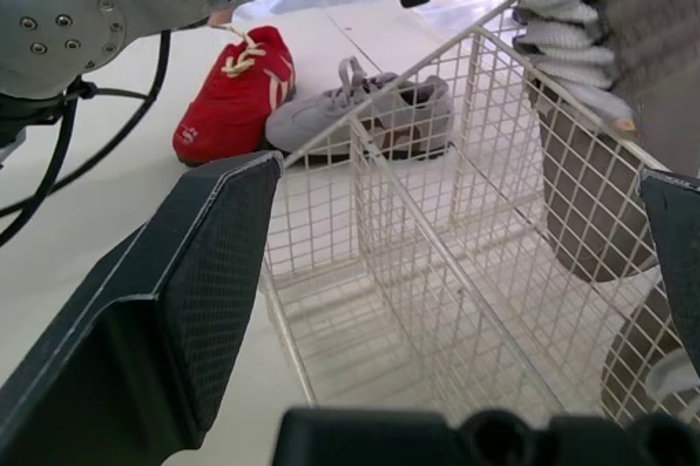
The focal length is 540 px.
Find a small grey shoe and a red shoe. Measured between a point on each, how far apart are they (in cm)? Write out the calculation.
Small grey shoe: at (296, 123), depth ≈ 47.7 cm
Red shoe: at (250, 81), depth ≈ 47.4 cm
Difference in the image plane ≈ 5.3 cm
Depth difference = 47.7 - 47.4 = 0.3 cm
Total distance = √(difference in the image plane² + depth difference²) = √(5.3² + 0.3²) = 5.3 cm
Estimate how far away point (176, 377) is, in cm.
6.3
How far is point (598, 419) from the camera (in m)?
0.054
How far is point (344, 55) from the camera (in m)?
0.612
